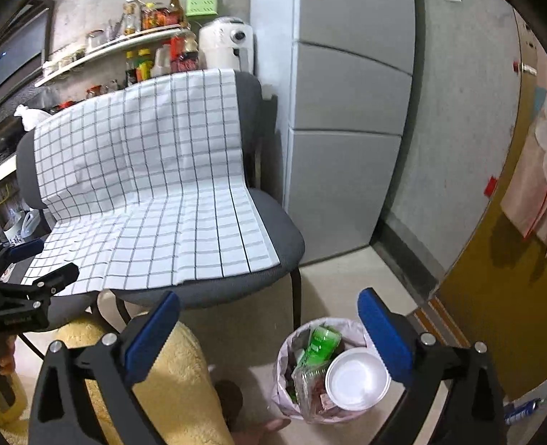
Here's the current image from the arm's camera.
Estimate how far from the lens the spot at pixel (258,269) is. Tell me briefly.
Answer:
About 374 millimeters.
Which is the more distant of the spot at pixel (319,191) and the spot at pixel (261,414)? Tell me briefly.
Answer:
My answer is the spot at pixel (319,191).
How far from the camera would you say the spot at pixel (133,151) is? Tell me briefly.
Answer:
504 millimeters.
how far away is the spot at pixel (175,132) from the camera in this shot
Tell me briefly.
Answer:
Roughly 530 millimeters.
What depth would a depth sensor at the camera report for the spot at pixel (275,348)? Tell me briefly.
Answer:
Roughly 689 millimeters from the viewpoint.
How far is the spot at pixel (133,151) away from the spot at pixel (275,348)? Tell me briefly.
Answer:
My estimate is 776 millimeters.
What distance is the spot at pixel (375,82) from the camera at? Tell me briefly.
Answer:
Close to 566 millimeters.
